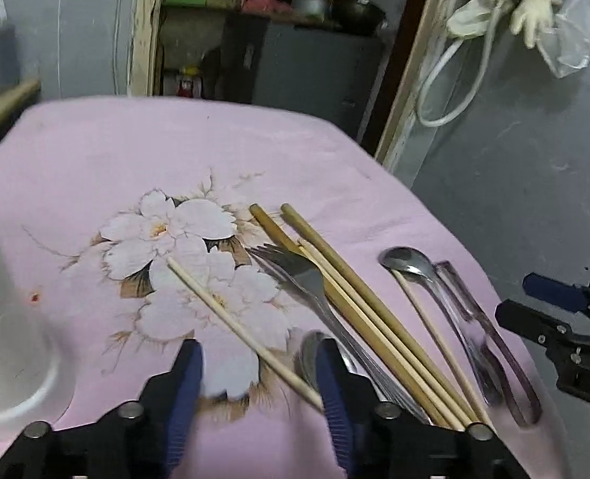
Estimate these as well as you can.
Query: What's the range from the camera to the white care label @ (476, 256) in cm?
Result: I don't see a white care label.
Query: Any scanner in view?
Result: no
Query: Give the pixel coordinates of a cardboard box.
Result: I can't spot any cardboard box.
